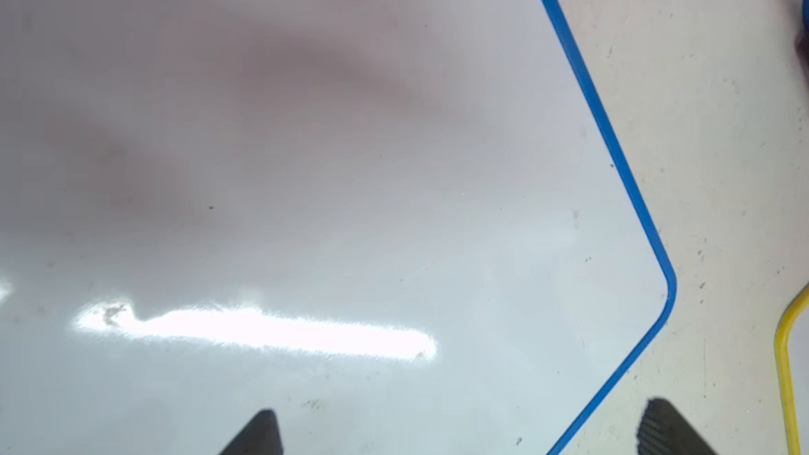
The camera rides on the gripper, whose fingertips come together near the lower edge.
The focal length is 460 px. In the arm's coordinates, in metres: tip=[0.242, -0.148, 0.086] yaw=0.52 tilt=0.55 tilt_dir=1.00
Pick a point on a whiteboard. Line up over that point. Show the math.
Whiteboard: pixel (200, 155)
Where the gripper would land: (341, 289)
Error right in the image ≈ -0.038 m
Error up in the image ≈ 0.047 m
Image right, in the arm's axes = (cos(yaw), sin(yaw)) = (cos(0.52), sin(0.52)) = (0.868, 0.497)
Image up, in the arm's axes = (-sin(yaw), cos(yaw)) = (-0.497, 0.868)
Move = error right × image right + error up × image up = -0.038 × (0.868, 0.497) + 0.047 × (-0.497, 0.868) = (-0.056, 0.022) m
New position = tip + move = (0.242, -0.148) + (-0.056, 0.022) = (0.186, -0.126) m
Length of the move = √((-0.056)² + 0.022²) = 0.060 m
Lined up already (within 0.02 m)? 0.060 ≥ 0.02, so no
